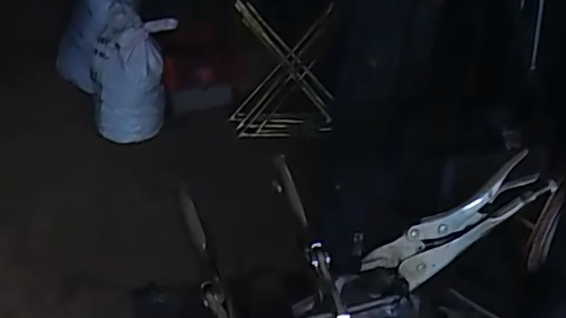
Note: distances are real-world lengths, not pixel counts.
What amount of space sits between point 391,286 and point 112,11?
2.349 metres

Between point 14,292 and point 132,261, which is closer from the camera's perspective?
point 14,292

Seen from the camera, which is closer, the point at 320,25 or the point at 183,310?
the point at 183,310

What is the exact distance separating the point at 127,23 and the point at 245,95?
0.569 meters

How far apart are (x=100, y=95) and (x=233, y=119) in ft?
1.805

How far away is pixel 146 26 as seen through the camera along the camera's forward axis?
2375mm

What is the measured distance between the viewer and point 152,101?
94.63 inches

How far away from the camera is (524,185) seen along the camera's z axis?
1.661 feet

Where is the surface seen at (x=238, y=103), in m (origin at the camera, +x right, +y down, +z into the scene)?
(-0.191, -0.239, 2.654)

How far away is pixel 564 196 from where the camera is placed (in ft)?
1.784

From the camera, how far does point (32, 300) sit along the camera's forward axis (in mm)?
1792

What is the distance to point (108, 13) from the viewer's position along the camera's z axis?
8.434ft

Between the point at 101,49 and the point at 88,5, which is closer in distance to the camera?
the point at 101,49

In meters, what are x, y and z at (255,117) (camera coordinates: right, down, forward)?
(-0.122, -0.184, 2.687)

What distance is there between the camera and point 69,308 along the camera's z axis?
179.0cm

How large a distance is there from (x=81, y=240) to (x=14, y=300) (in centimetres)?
45.2

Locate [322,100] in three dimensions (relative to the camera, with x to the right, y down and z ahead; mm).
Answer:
(167, -246, 2572)

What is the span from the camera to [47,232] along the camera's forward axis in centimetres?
220.1

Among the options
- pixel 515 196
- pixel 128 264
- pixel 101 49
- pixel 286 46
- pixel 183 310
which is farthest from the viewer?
pixel 286 46

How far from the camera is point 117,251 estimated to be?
218.6 cm

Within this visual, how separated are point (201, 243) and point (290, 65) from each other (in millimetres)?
2217

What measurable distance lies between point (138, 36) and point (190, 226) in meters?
1.976

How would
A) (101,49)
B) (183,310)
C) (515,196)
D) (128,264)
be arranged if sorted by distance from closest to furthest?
(515,196)
(183,310)
(128,264)
(101,49)
